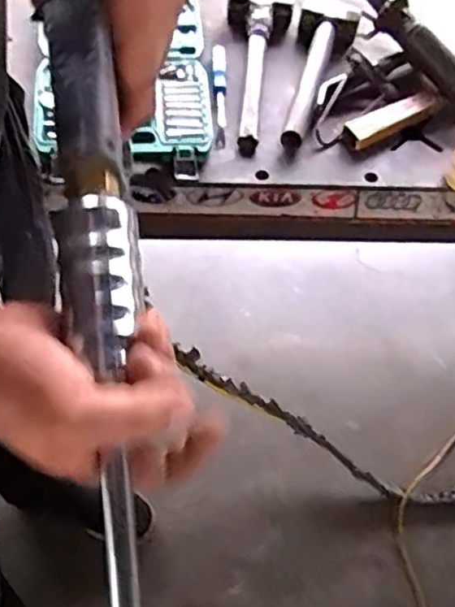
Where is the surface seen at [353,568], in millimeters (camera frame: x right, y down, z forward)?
(250, 523, 1158)

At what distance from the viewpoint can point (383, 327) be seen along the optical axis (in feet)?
4.930

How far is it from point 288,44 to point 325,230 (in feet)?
1.041

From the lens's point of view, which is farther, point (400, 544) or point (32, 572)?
point (400, 544)

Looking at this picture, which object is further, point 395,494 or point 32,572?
point 395,494

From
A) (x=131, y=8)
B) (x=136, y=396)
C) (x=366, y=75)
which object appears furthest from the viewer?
(x=366, y=75)

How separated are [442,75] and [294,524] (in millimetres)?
823

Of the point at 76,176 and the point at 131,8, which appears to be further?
the point at 131,8

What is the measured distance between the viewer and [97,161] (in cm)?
35.6

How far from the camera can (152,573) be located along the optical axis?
108.4 cm

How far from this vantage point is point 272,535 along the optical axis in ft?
3.840

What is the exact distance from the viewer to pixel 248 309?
1471 mm

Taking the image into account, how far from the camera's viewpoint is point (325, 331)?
1479mm

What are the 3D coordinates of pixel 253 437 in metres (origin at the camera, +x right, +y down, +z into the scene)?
(0.054, 0.278, 1.242)

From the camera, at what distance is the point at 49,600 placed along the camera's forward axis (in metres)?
1.025

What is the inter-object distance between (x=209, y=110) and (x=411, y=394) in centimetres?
78.8

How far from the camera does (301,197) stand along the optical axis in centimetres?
99.6

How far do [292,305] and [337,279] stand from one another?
144mm

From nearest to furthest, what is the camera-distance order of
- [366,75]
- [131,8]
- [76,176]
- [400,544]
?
[76,176] < [131,8] < [366,75] < [400,544]

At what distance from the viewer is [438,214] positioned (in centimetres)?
104.2

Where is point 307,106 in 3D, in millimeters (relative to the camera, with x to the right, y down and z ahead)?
(120, -290, 993)

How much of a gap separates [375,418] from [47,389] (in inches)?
45.54

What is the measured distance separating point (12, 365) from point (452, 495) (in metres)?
1.157
